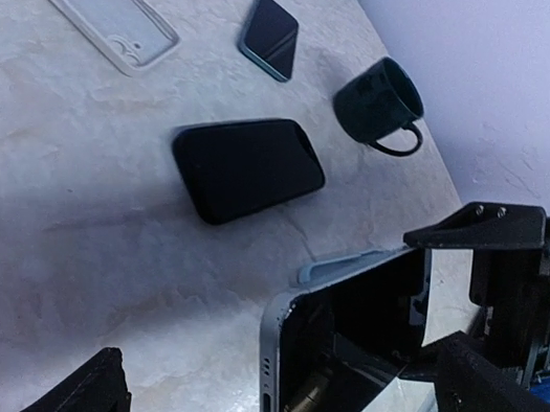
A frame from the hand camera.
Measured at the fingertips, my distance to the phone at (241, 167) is 21.3 cm.
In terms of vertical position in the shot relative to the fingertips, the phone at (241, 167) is further up.
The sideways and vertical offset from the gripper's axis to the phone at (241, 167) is 2.8 cm to the left and 2.9 cm down.
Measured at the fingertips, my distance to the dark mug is 37.0 cm.
